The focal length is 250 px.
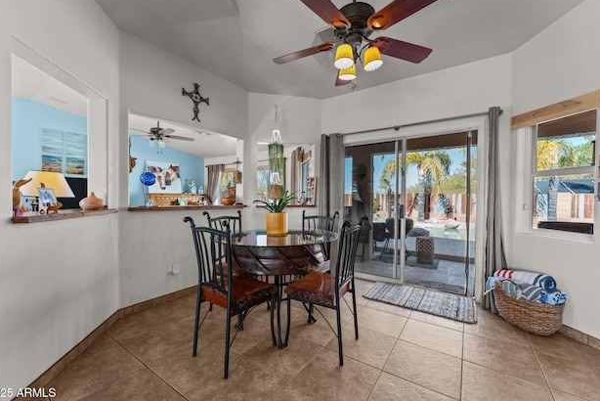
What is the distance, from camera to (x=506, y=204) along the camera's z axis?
8.99ft

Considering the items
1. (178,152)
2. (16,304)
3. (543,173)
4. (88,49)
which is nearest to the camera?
(16,304)

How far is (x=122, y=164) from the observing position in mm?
2469

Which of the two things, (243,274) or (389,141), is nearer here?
(243,274)

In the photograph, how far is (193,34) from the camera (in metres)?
2.51

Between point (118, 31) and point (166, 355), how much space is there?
2931 mm

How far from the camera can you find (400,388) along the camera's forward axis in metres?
1.57

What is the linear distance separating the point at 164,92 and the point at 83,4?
929 millimetres

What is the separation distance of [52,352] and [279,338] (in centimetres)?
151

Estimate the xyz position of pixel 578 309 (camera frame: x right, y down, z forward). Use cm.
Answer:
(235, 92, 214)

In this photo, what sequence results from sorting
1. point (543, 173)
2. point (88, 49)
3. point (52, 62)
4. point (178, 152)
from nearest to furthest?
point (52, 62)
point (88, 49)
point (543, 173)
point (178, 152)

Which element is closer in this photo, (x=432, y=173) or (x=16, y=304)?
(x=16, y=304)

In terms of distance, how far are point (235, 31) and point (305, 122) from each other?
1750 mm

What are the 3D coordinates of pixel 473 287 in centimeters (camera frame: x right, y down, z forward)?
(227, 113, 333)

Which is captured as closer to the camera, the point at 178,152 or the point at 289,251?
the point at 289,251

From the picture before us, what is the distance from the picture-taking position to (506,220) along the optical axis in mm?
2732

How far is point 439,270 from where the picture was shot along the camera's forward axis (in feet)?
13.1

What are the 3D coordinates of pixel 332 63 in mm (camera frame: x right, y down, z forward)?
(382, -1599, 2978)

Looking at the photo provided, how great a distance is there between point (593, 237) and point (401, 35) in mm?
2410

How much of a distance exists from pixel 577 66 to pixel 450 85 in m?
1.07

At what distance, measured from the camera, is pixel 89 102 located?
227cm

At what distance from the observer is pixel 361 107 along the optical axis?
372 cm

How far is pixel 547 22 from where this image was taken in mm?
2332
